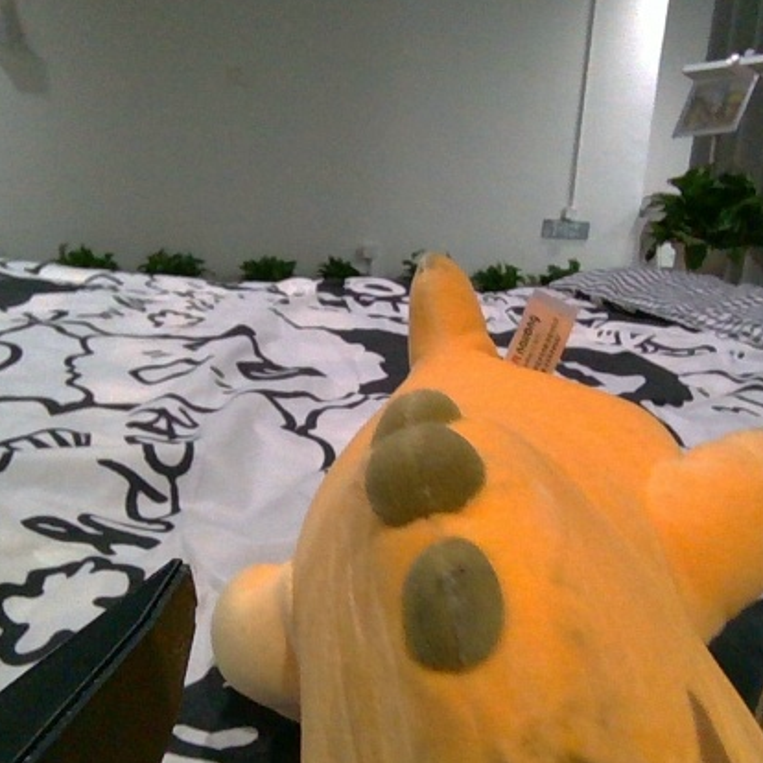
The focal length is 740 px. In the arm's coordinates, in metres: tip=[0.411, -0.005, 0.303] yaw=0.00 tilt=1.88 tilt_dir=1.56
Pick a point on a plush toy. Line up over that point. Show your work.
Plush toy: pixel (577, 509)
Spot straight below the gripper: (483, 721)
Error right in the picture ≈ 0.022 m
Error up in the picture ≈ 0.047 m
Picture right, in the arm's axes = (cos(yaw), sin(yaw)) = (cos(0.00), sin(0.00)) = (1.000, 0.000)
Picture up, in the arm's axes = (-sin(yaw), cos(yaw)) = (0.000, 1.000)
Move = error right × picture right + error up × picture up = 0.022 × (1.000, 0.000) + 0.047 × (0.000, 1.000) = (0.022, 0.047) m
New position = tip + move = (0.411, -0.005) + (0.022, 0.047) = (0.433, 0.042) m
Distance to move = √(0.022² + 0.047²) = 0.052 m
Lined up already (within 0.02 m)? 0.052 ≥ 0.02, so no
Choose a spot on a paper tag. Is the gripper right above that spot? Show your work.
Paper tag: pixel (540, 334)
Spot straight below the gripper: (483, 721)
Error right in the picture ≈ 0.039 m
Error up in the picture ≈ 0.210 m
Picture right, in the arm's axes = (cos(yaw), sin(yaw)) = (cos(0.00), sin(0.00)) = (1.000, 0.000)
Picture up, in the arm's axes = (-sin(yaw), cos(yaw)) = (0.000, 1.000)
Move = error right × picture right + error up × picture up = 0.039 × (1.000, 0.000) + 0.210 × (0.000, 1.000) = (0.039, 0.210) m
New position = tip + move = (0.411, -0.005) + (0.039, 0.210) = (0.450, 0.205) m
Distance to move = √(0.039² + 0.210²) = 0.214 m
Lined up (within 0.02 m)? 0.214 ≥ 0.02, so no
